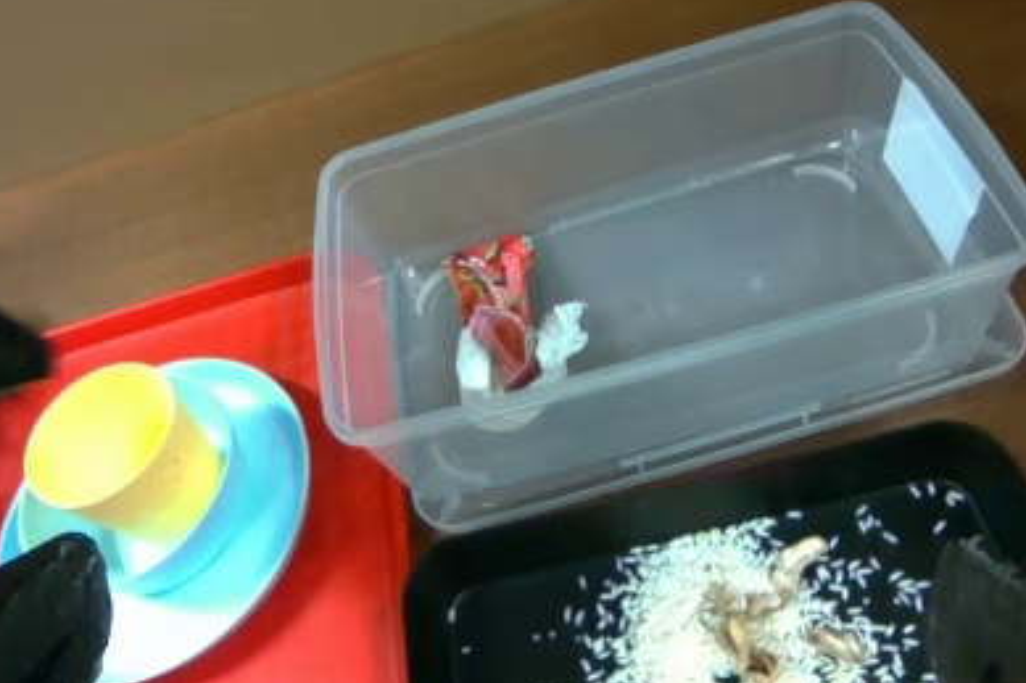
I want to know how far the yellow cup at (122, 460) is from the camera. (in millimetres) 404 millimetres
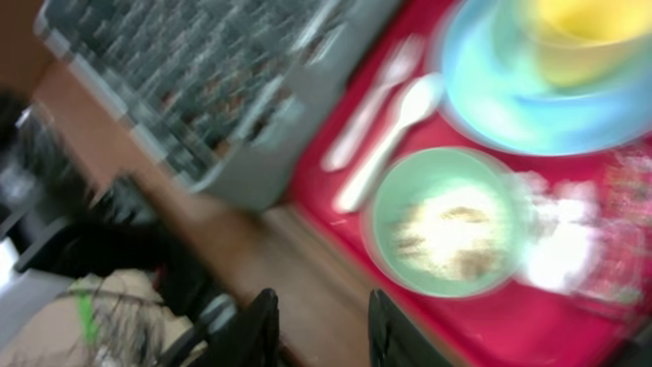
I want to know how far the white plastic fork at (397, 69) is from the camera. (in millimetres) 347 millimetres
